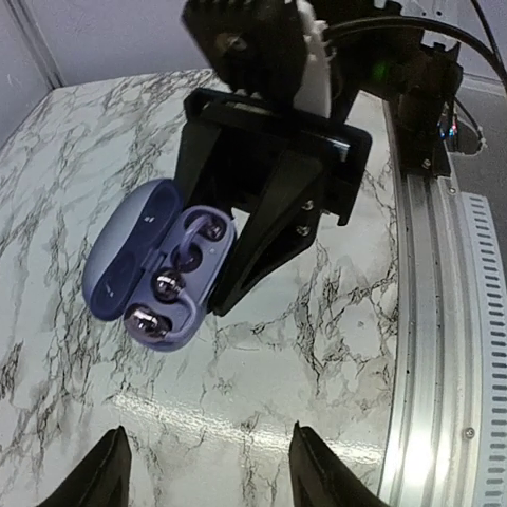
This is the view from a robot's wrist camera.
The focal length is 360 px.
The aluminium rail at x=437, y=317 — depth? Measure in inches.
11 inches
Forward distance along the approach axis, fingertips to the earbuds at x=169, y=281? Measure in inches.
2 inches
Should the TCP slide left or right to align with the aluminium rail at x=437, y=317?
right
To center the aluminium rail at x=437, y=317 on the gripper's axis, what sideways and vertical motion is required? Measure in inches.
right by 9 inches; down by 3 inches
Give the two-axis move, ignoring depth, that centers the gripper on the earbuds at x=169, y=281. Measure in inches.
left by 1 inch, up by 1 inch
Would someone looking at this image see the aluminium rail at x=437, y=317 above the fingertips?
yes
